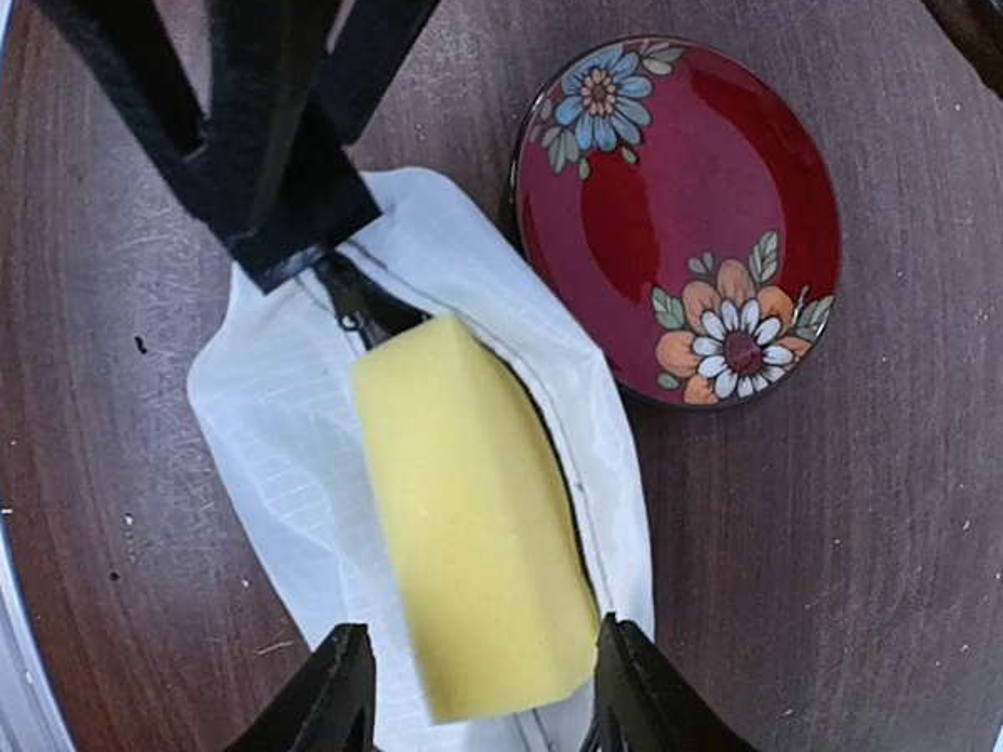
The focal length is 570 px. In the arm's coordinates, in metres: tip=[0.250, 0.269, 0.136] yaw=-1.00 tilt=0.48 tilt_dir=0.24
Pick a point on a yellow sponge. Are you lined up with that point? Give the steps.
Yellow sponge: pixel (465, 475)
Spot straight below the gripper: (468, 605)
Offset right in the image ≈ 0.000 m
Offset up in the image ≈ 0.028 m
Image right, in the arm's axes = (cos(yaw), sin(yaw)) = (cos(-1.00), sin(-1.00)) = (0.540, -0.841)
Image up, in the arm's axes = (-sin(yaw), cos(yaw)) = (0.841, 0.540)
Move = offset right × image right + offset up × image up = 0.000 × (0.540, -0.841) + 0.028 × (0.841, 0.540) = (0.024, 0.015) m
Goal = tip + move = (0.250, 0.269) + (0.024, 0.015) = (0.274, 0.284) m
Length of the move = √(0.024² + 0.015²) = 0.028 m
Lined up (within 0.02 m)? 0.028 ≥ 0.02, so no
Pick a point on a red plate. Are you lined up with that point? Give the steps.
Red plate: pixel (674, 196)
Spot straight below the gripper: (468, 605)
Offset right in the image ≈ 0.102 m
Offset up in the image ≈ 0.120 m
Image right, in the arm's axes = (cos(yaw), sin(yaw)) = (cos(-1.00), sin(-1.00)) = (0.540, -0.841)
Image up, in the arm's axes = (-sin(yaw), cos(yaw)) = (0.841, 0.540)
Move = offset right × image right + offset up × image up = 0.102 × (0.540, -0.841) + 0.120 × (0.841, 0.540) = (0.156, -0.021) m
Goal = tip + move = (0.250, 0.269) + (0.156, -0.021) = (0.406, 0.248) m
Length of the move = √(0.156² + (-0.021)²) = 0.157 m
Lined up (within 0.02 m)? 0.157 ≥ 0.02, so no
